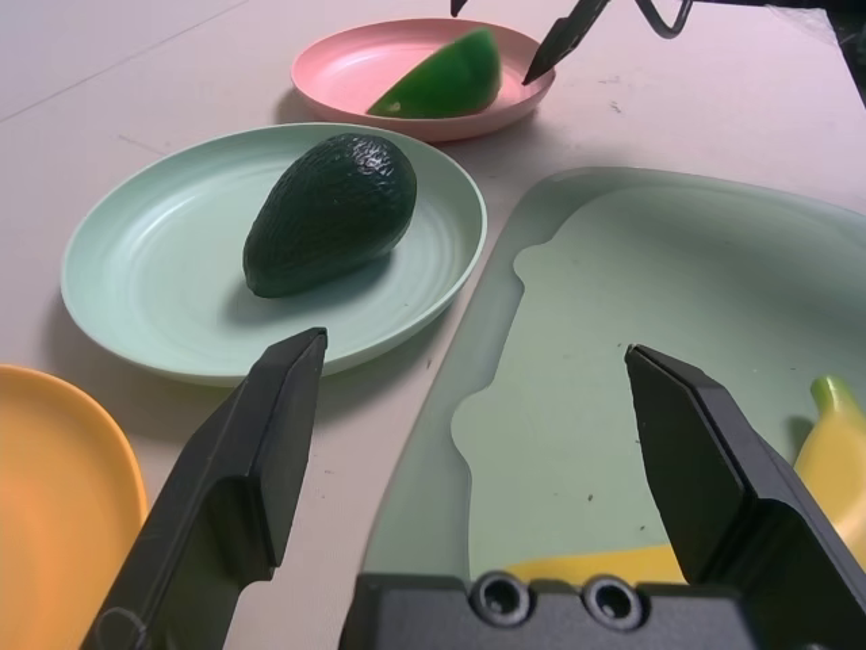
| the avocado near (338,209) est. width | 5.2 cm |
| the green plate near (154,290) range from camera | 25.5 cm |
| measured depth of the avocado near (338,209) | 22.7 cm |
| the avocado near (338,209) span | 8.3 cm |
